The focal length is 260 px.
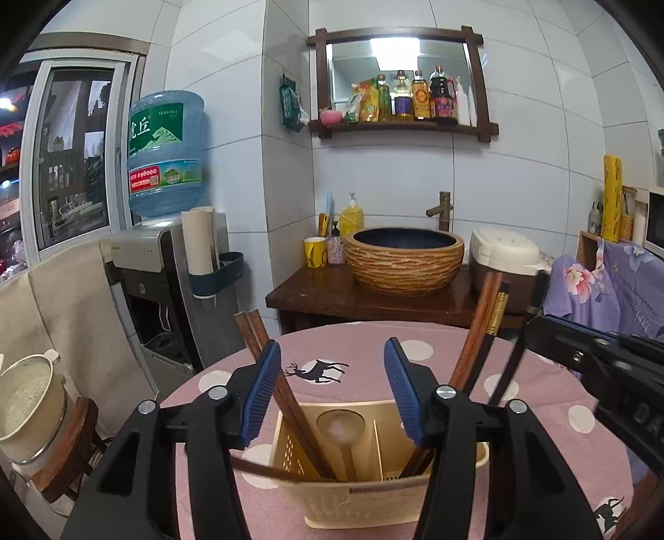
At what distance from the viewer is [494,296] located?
0.522 ft

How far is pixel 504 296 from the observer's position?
157 mm

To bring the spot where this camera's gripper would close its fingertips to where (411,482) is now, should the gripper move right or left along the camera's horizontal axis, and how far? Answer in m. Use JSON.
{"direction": "right", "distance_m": 0.047}

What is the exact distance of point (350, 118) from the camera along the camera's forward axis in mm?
819

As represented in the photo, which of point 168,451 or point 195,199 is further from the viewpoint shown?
point 195,199

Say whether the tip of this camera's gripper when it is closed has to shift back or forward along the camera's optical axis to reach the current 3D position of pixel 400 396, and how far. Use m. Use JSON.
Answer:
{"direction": "back", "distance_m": 0.040}

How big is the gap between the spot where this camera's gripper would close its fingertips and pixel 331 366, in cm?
33.4

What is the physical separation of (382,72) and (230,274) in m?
0.986

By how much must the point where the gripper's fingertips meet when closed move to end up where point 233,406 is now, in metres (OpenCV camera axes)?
(-0.032, 0.006, -0.060)

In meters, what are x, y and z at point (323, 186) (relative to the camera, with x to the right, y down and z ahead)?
(-0.039, -0.392, 1.036)

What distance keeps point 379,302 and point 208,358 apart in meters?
0.559

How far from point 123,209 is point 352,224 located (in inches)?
35.30

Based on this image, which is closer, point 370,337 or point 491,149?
point 370,337

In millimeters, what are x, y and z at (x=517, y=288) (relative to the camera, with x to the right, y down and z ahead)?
(448, 22, 498)

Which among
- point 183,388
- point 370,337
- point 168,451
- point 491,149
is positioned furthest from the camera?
point 491,149

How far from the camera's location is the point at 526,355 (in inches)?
15.45

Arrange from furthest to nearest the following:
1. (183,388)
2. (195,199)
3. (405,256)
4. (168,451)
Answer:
1. (195,199)
2. (405,256)
3. (183,388)
4. (168,451)

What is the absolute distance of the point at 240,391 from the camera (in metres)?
0.078

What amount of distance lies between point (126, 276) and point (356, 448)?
81.7 cm

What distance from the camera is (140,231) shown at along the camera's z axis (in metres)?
0.548

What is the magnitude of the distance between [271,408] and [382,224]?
85.2 cm

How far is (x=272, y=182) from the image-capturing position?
2.406 ft

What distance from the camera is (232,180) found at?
2.331 ft

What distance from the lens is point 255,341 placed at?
0.161m

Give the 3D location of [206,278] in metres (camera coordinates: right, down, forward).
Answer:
(-0.323, -0.001, 0.599)

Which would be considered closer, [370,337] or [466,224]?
[370,337]

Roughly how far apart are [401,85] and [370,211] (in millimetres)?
547
